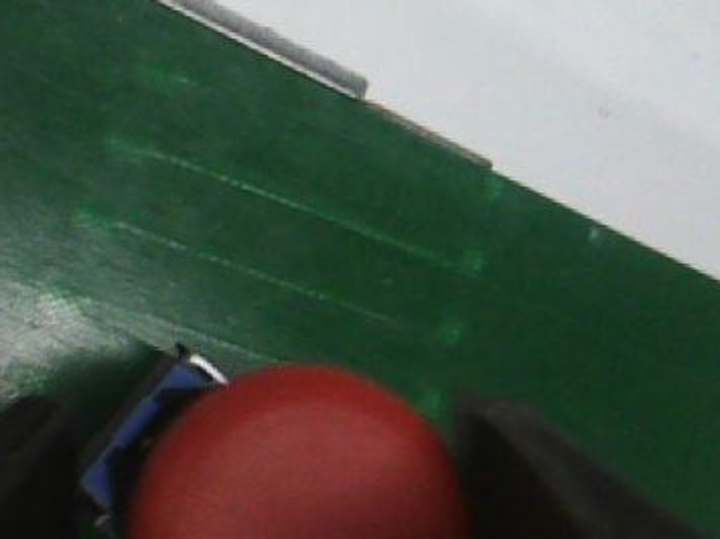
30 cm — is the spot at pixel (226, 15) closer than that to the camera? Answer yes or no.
yes
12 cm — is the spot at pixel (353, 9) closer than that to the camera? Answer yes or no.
no
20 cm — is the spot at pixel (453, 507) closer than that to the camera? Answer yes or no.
yes
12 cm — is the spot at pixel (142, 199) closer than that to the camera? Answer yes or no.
no
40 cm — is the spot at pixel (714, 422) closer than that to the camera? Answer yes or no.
yes
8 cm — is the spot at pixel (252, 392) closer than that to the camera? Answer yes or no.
no
